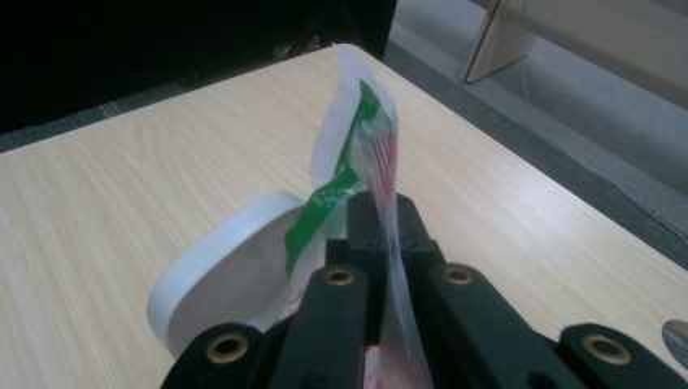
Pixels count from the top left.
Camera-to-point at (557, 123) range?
166.2 centimetres
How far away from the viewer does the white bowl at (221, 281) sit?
12.1 centimetres
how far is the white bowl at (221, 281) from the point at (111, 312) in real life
20.9 centimetres
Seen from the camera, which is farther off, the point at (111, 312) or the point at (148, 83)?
the point at (148, 83)
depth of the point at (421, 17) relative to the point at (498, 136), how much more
64.5 centimetres
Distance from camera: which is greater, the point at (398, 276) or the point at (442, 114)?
the point at (442, 114)
